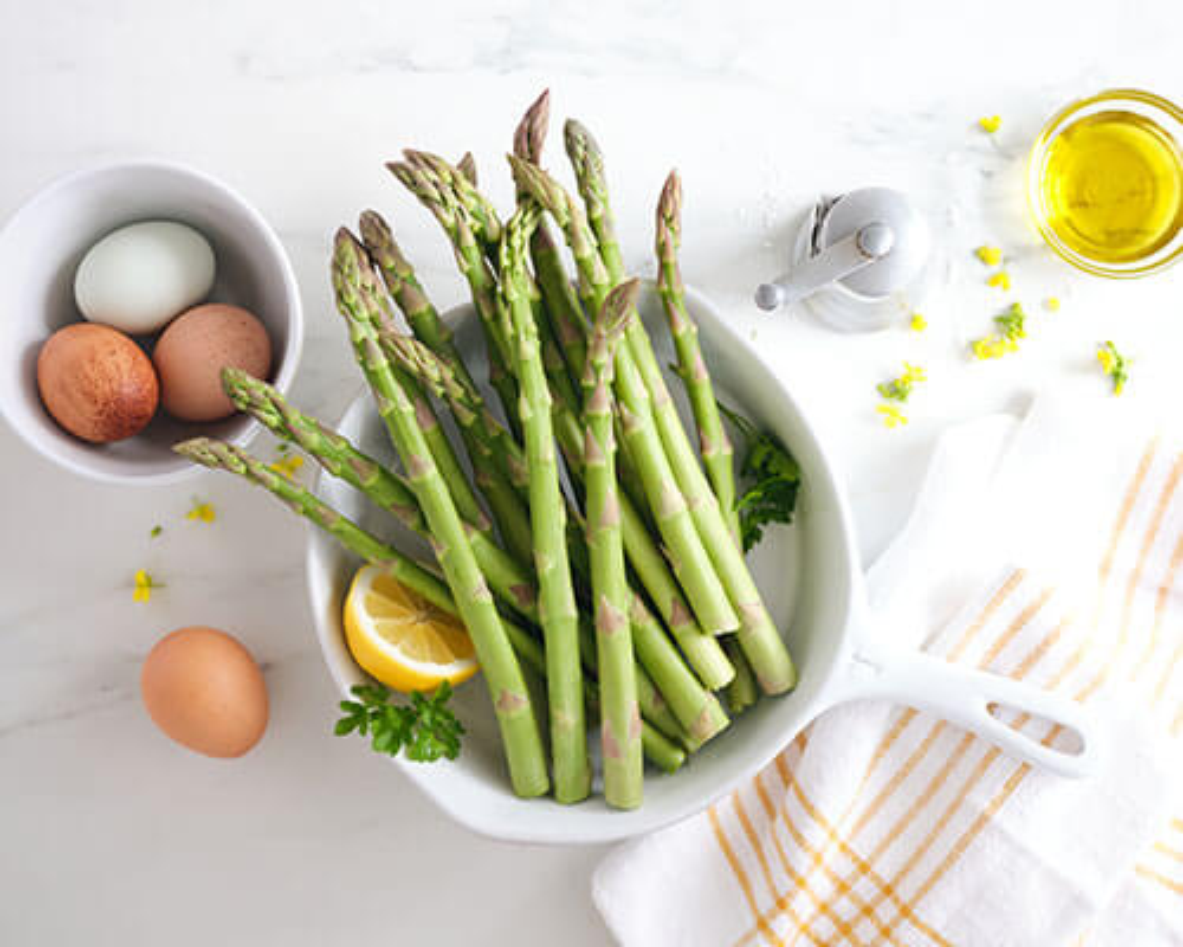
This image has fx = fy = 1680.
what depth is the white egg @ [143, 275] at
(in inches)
25.9 in.
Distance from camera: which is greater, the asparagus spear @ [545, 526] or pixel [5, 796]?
Pixel [5, 796].
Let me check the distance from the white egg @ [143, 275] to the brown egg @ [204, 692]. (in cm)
16.7 cm.
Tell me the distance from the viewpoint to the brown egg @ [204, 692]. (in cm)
67.2 cm.
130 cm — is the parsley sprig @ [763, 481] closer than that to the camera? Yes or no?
Yes.
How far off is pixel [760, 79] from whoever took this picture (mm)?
716 mm.
